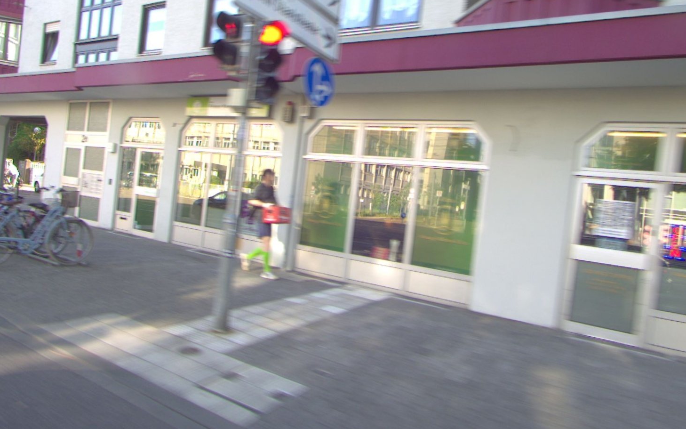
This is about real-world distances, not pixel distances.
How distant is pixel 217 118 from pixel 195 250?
114 inches

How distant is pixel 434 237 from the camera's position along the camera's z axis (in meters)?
7.79

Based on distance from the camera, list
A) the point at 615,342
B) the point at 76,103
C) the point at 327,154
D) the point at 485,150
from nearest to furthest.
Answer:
1. the point at 615,342
2. the point at 485,150
3. the point at 327,154
4. the point at 76,103

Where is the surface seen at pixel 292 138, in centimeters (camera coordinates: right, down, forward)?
(-102, -146, 923)

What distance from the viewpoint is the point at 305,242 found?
9.09 meters

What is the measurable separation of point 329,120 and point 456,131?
97.9 inches

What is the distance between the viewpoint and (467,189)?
7592 mm

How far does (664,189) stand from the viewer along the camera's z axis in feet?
20.4

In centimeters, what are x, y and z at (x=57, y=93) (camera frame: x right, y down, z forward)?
(-773, -314, 1240)

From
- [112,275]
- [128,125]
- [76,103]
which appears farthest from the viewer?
[76,103]

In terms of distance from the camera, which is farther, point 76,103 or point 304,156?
point 76,103

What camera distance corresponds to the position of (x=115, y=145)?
12097 millimetres

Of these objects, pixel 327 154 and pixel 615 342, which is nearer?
pixel 615 342

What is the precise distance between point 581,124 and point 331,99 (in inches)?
143

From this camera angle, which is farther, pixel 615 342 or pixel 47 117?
pixel 47 117

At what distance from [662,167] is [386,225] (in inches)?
237

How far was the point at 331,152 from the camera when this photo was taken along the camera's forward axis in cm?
894

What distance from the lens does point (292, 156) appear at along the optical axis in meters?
9.22

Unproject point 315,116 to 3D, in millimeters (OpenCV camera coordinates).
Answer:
(-547, -1819, 8990)

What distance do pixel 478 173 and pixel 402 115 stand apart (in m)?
1.65

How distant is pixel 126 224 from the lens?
12.0 m

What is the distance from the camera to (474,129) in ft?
24.7

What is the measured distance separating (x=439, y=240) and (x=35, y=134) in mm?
44724
